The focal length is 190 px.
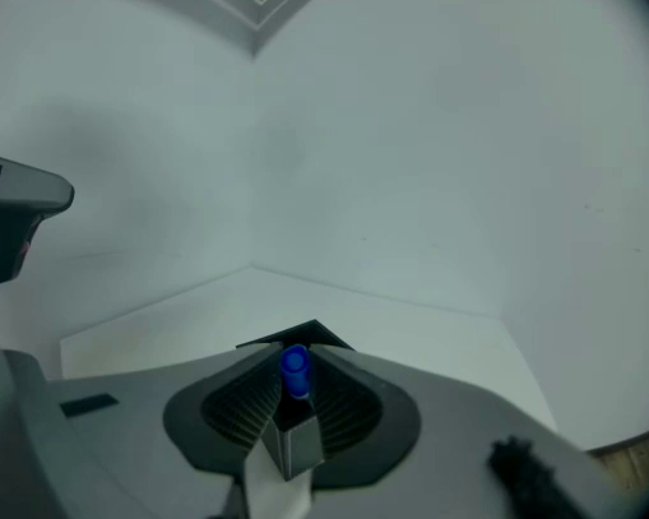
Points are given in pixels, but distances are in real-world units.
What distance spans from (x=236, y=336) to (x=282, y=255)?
1.113 ft

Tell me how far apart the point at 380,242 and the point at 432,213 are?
0.145 metres

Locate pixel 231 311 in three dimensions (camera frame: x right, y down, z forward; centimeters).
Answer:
(-21.1, 12.3, 40.4)

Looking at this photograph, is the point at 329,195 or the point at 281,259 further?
the point at 281,259

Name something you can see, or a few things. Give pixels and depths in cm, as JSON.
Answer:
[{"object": "blue pen", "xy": [295, 371], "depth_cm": 10.1}]

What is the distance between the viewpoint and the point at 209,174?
0.478 metres

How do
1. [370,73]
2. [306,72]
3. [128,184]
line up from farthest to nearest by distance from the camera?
[306,72]
[370,73]
[128,184]

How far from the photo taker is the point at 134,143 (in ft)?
0.879

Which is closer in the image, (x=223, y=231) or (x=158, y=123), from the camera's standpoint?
(x=158, y=123)

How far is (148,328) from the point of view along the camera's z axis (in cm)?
29.1

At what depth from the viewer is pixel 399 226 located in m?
0.464

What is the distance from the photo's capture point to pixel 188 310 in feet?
1.244

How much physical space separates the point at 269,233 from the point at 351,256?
28.7 centimetres

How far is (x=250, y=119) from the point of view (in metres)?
0.552

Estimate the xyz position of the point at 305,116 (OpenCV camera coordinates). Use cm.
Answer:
(-4.6, -41.9, 48.1)

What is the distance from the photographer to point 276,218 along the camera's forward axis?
1.982ft

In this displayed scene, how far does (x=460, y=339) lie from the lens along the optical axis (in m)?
0.347

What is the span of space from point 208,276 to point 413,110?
2.426 feet
